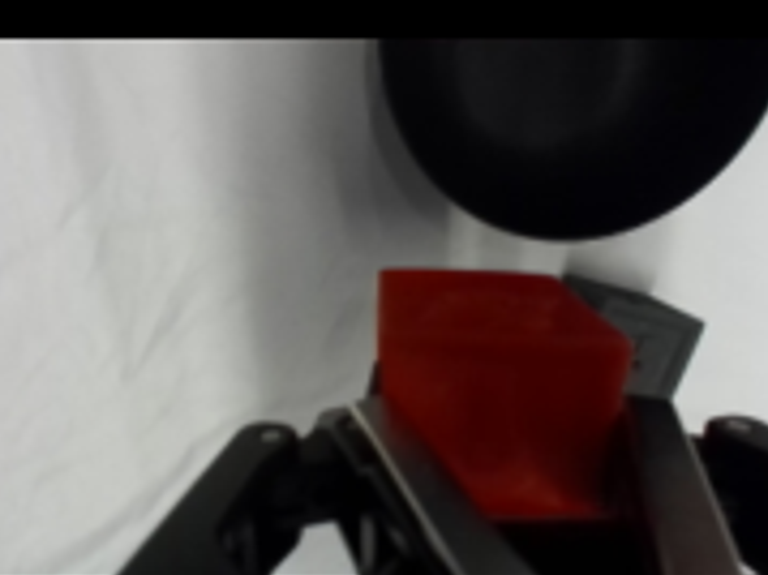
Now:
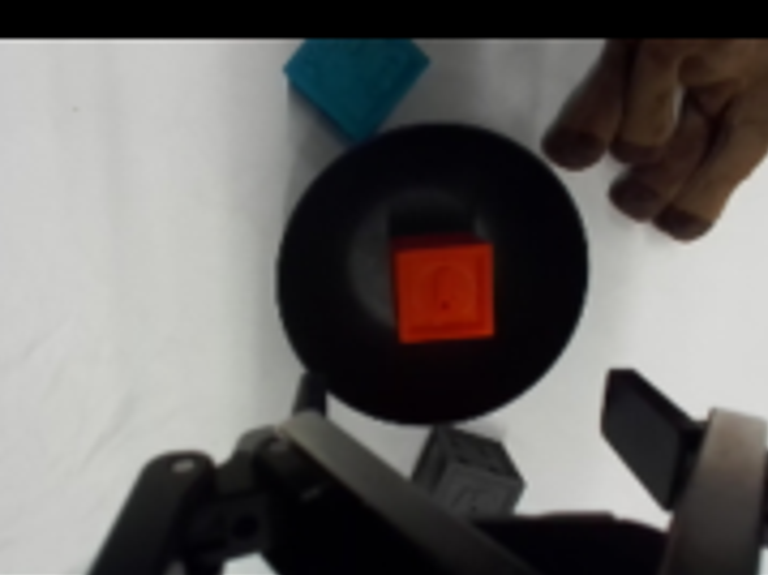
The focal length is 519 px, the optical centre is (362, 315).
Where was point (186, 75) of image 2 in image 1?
out of view
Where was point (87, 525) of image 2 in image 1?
[151, 439]
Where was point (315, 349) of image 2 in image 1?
[427, 155]
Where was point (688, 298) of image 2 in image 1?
out of view
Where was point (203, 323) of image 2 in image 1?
[272, 166]
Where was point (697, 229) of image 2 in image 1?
out of view
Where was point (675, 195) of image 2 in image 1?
out of view
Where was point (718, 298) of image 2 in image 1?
out of view
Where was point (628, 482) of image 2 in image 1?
out of view
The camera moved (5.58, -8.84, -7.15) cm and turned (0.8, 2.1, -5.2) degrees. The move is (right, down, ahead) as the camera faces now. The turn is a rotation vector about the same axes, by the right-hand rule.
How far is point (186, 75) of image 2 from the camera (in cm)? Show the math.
Same point in image 1: out of view, so can't triangulate
Depth ≈ 31.4 cm
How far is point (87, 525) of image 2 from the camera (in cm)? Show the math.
Same point in image 1: (151, 439)
Lens distortion: small
With the camera's turn undone = (151, 439) rotated by (-0.8, -2.1, 5.2) degrees = (117, 428)
Disparity in y = 428 − 525 = -97 px
Pixels from centre = 428 − 315 = 113 px
Depth = (focal length × move down − pixels from centre × move ahead) / disparity = (519 × (-8.84) − 113 × (-7.15)) / (-97) = (-4587.96 − (-807.95)) / (-97) = -3780.01 / (-97) = 39.0 cm
